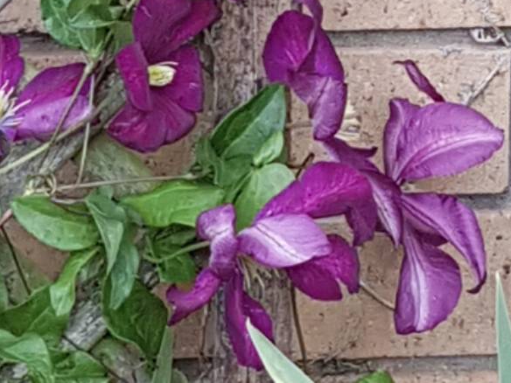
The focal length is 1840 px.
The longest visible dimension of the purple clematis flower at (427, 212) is 0.114 m.
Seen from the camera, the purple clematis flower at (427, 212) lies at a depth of 0.790 m.
